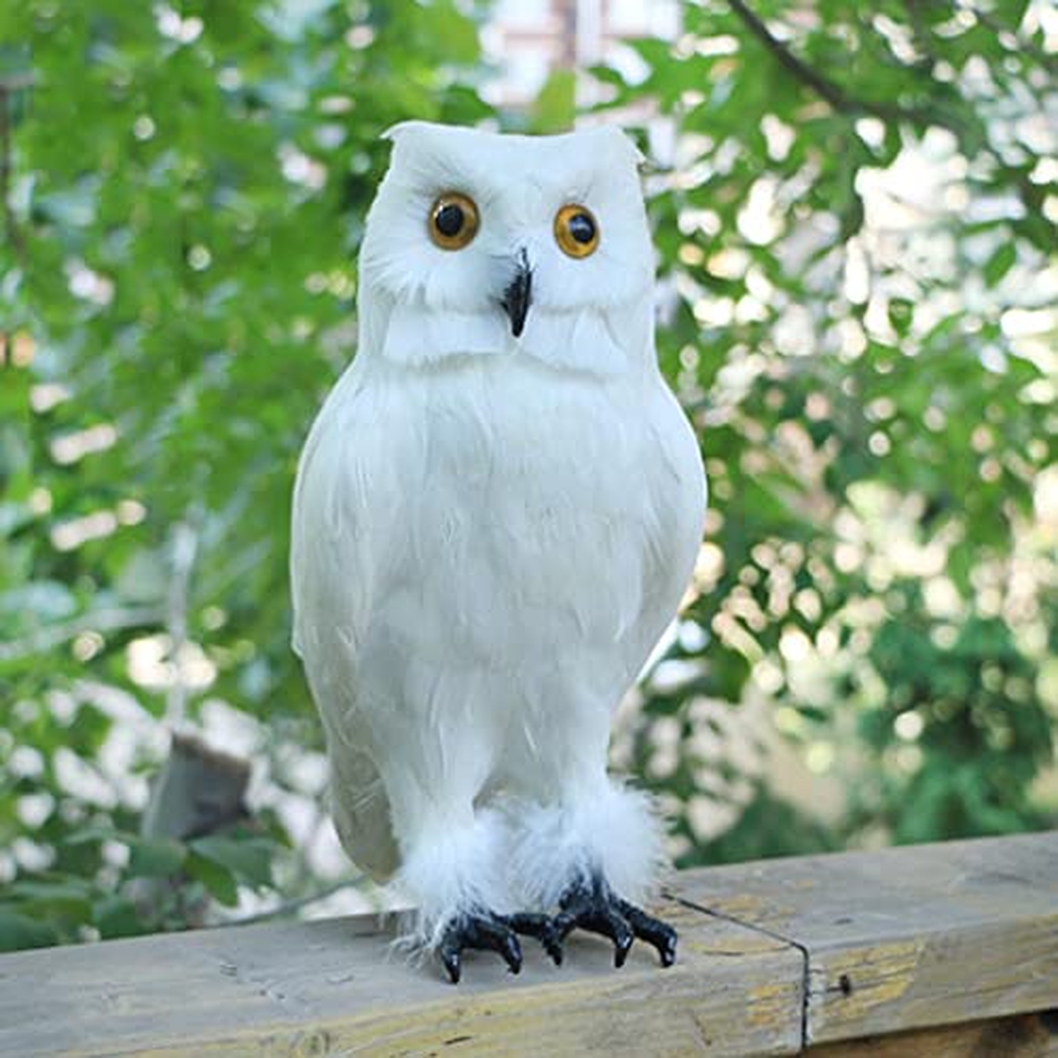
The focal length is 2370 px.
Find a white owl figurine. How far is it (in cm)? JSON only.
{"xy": [496, 542], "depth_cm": 97.4}
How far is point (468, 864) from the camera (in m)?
1.008
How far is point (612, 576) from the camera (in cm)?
100.2
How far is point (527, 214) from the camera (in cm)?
96.2
